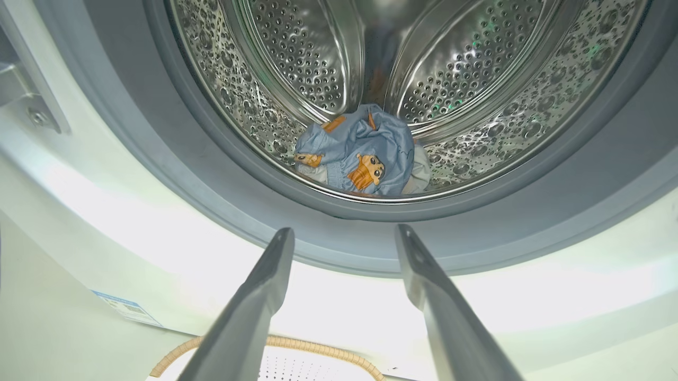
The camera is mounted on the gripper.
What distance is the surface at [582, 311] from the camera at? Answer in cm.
Maybe 20.0 cm.

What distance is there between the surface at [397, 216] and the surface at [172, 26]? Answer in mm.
Close to 226 mm.

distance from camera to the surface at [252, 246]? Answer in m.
The camera is 0.213 m from the surface at [252, 246].

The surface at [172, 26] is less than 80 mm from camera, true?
No

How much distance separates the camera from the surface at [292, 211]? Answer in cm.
About 22.2 cm.

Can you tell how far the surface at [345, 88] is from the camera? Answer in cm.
Maybe 45.3 cm.

